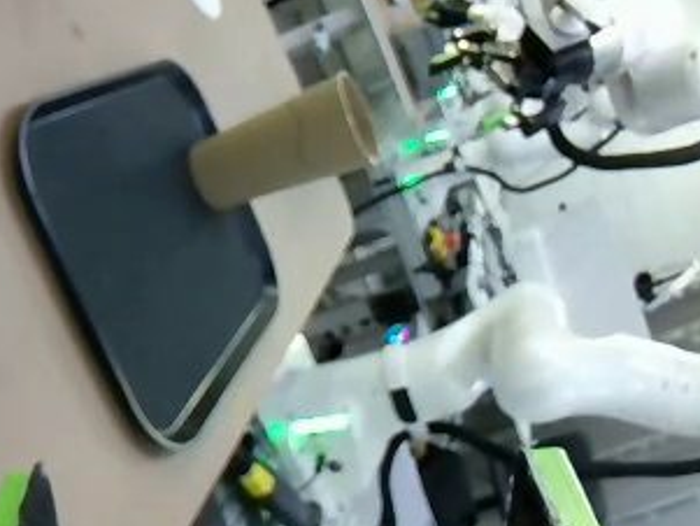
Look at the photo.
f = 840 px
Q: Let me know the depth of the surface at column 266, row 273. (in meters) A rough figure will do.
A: 0.84 m.
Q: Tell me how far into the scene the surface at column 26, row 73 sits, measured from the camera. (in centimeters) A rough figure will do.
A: 55 cm.
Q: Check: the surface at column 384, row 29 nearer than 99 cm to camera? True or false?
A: False.
